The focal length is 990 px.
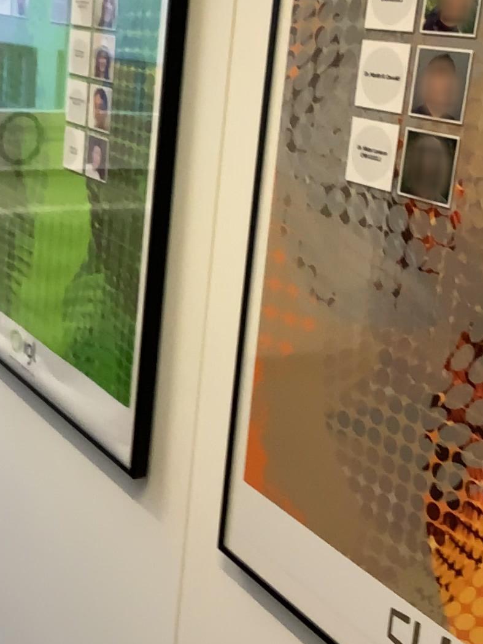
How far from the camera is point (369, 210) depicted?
1144mm

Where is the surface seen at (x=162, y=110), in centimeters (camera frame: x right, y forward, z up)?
(-12, 148, 32)

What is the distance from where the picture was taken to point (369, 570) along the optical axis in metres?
1.22

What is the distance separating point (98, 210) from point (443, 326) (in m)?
0.77

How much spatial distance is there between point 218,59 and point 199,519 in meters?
0.70

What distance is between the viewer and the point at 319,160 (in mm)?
1206

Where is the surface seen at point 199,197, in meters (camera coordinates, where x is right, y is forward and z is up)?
(-0.06, 1.45, 0.18)

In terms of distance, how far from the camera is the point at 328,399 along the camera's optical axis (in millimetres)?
1242

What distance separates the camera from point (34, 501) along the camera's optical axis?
6.84 ft

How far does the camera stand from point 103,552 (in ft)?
6.08

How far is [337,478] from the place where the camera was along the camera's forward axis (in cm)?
125

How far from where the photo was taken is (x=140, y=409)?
1.67 metres

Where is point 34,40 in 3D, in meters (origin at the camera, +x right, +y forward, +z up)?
(-0.39, 1.80, 0.53)

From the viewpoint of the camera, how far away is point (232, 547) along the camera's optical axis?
4.80 ft
